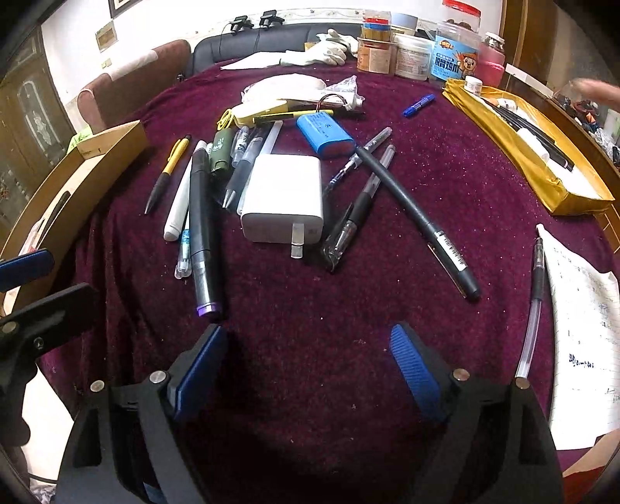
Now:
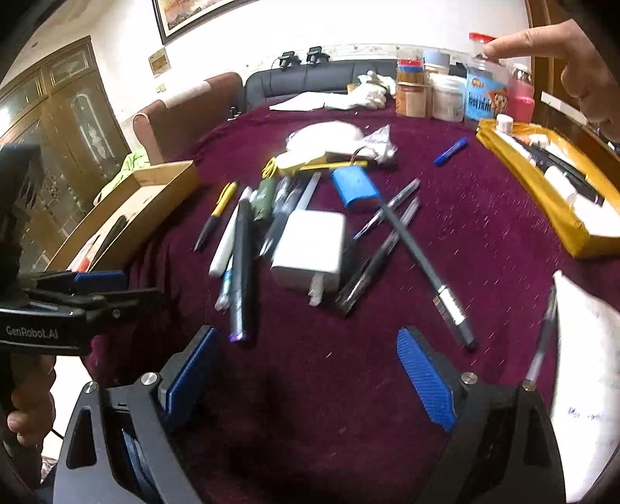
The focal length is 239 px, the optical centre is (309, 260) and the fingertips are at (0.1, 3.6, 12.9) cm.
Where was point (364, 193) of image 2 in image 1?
[336, 137]
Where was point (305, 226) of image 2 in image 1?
[276, 167]
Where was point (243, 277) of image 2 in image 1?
[205, 236]
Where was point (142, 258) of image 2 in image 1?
[88, 233]
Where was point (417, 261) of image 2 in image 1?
[404, 205]
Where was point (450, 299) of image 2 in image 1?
[446, 245]
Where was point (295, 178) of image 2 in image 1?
[254, 127]
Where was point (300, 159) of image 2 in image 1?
[258, 109]
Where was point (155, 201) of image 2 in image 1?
[97, 168]
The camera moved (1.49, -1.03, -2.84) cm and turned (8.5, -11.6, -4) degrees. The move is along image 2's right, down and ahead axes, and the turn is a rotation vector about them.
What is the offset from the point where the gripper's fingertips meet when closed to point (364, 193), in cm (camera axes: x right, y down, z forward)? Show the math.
Same point in image 1: (336, 137)
Lens distortion: significant, but it mostly cancels in the depth
Corrected for the turn = (336, 137) rotated by (-8.5, 11.6, 4) degrees = (391, 178)
Shift in x = 391 - 364 = 27 px
Pixels from centre = 391 - 309 = 82 px
Depth = (focal length × move right - pixels from centre × move ahead) / shift = (239 × 1.49 - 82 × (-2.84)) / 27 = (356.11 - (-232.88)) / 27 = 588.99 / 27 = 21.8 cm
Right of the camera ≈ 5.3 cm
Down from the camera ≈ -6.4 cm
From the fingertips = (right, down, depth) - fingertips = (5.3, -6.4, 21.8) - (0.1, 3.6, 12.9) = (5.2, -10.0, 8.9) cm
If I closed now, would that point be between the fingertips? no
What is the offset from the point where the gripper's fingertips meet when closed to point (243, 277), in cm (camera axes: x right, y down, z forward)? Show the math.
Same point in image 1: (205, 236)
Lens distortion: too large to triangulate
Depth ≈ 17.5 cm
Right of the camera = (x - centre x) × depth / focal length = (243 - 309) × 17.5 / 239 = -4.8 cm
Down from the camera = (y - centre y) × depth / focal length = (277 - 260) × 17.5 / 239 = 1.2 cm
From the fingertips = (right, down, depth) - fingertips = (-4.8, 1.2, 17.5) - (0.1, 3.6, 12.9) = (-4.9, -2.4, 4.6) cm
If I closed now, would that point be between the fingertips? no
